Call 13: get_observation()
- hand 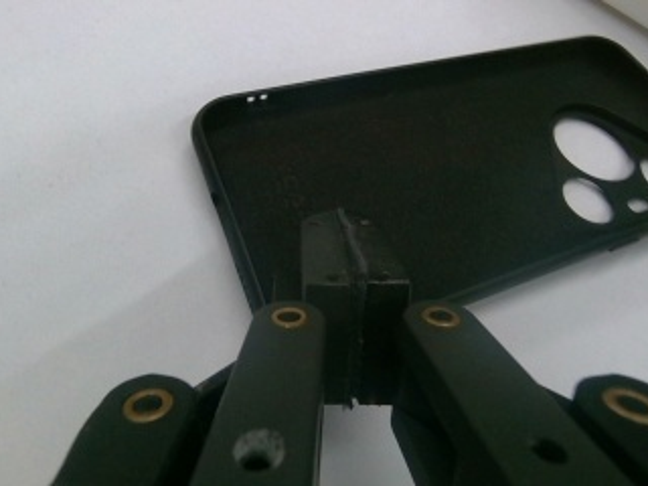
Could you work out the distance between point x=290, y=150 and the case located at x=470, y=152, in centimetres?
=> Looks like 6.1cm.
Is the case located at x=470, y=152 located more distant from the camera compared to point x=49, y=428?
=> Yes.
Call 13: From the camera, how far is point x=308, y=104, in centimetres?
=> About 14.3cm from the camera.
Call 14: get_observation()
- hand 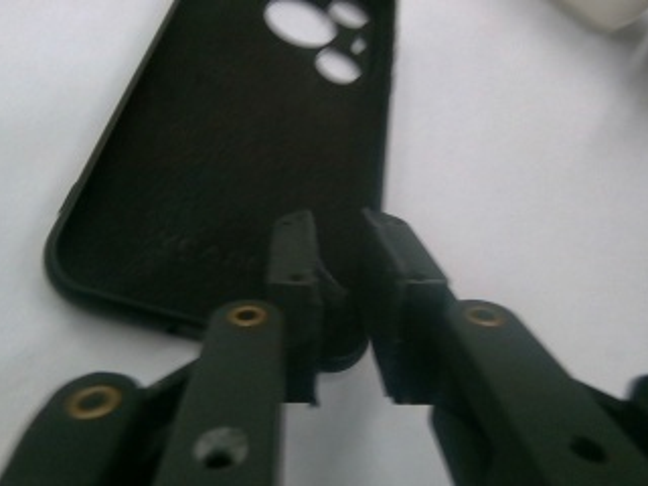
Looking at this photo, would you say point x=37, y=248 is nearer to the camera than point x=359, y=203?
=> Yes.
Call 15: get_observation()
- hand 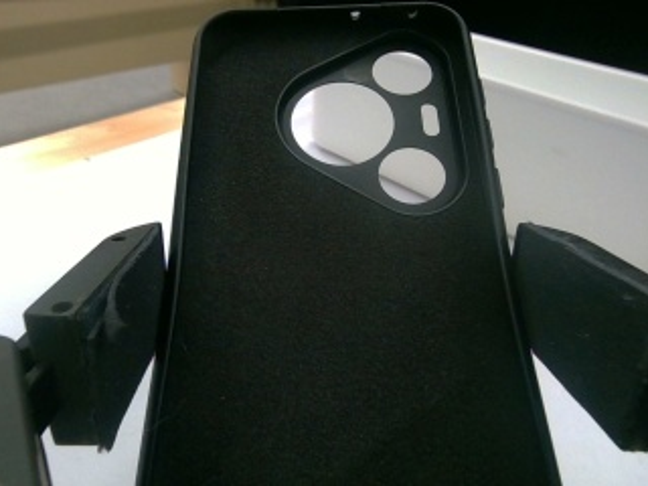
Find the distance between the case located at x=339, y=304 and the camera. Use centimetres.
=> 8.9cm, roughly.
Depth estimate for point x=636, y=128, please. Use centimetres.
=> 22.8cm.
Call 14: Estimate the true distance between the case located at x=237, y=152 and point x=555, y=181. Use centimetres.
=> Roughly 13.3cm in a straight line.
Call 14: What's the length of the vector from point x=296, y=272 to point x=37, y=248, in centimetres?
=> Around 6.6cm, point to point.
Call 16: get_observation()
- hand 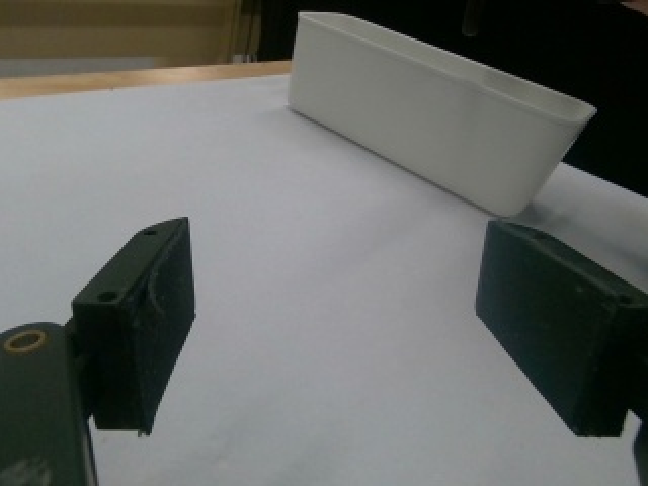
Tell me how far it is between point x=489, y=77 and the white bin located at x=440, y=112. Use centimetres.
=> The distance is about 9.0cm.
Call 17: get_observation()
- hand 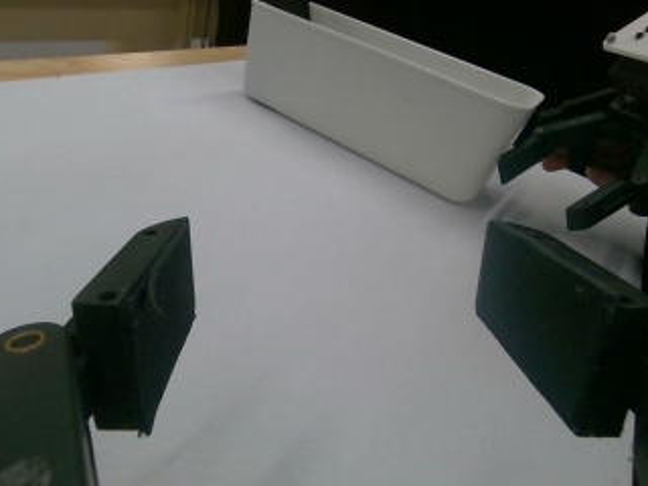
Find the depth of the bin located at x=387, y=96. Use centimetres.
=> Depth: 38.2cm.
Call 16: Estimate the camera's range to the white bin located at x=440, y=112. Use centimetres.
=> 38.0cm.
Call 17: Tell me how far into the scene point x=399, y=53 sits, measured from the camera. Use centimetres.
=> Maybe 44.6cm.
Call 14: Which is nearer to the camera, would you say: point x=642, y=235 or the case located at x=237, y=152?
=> Going with the case located at x=237, y=152.
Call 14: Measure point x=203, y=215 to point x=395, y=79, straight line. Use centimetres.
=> Close to 10.6cm.
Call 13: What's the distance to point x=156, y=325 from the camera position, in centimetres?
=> Around 10.1cm.
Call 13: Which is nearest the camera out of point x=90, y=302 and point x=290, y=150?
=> Pretty sure it's point x=90, y=302.
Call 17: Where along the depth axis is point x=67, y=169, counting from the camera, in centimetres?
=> The depth is 28.0cm.
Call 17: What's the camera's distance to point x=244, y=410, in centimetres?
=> That's 18.3cm.
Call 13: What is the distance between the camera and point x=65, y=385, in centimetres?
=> 9.1cm or so.
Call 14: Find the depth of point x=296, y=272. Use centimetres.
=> Somewhere near 7.8cm.
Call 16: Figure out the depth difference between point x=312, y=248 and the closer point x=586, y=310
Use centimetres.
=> Roughly 20.9cm farther from the camera.
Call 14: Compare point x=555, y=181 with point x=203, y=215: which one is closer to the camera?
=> Closer: point x=203, y=215
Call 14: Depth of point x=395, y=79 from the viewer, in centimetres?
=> Close to 17.9cm.
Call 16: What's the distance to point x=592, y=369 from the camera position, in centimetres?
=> The camera is 7.6cm from point x=592, y=369.
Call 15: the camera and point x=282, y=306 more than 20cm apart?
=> No.
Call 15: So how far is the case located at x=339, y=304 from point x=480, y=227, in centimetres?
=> I'd say 3.5cm.
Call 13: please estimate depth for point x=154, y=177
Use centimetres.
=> Point x=154, y=177 sits about 12.0cm away.
